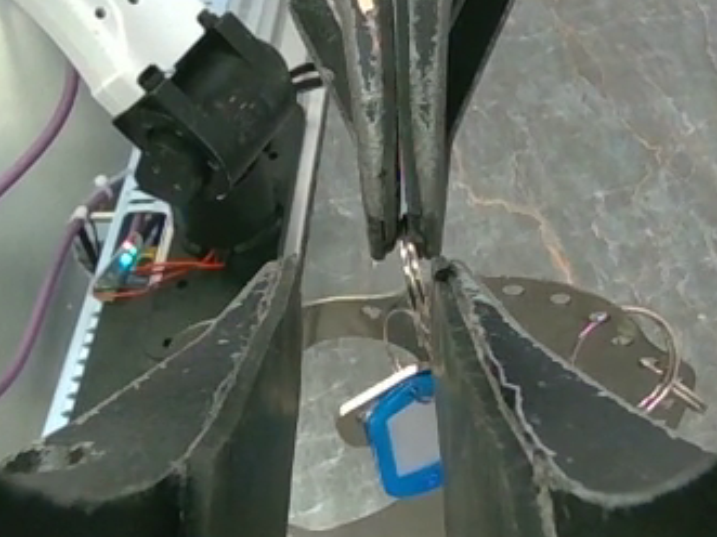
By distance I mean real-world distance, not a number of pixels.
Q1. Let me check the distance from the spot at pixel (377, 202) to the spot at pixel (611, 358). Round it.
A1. roughly 38 cm

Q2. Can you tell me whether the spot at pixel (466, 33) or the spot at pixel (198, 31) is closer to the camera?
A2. the spot at pixel (466, 33)

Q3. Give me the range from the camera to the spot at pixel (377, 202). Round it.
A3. roughly 16 cm

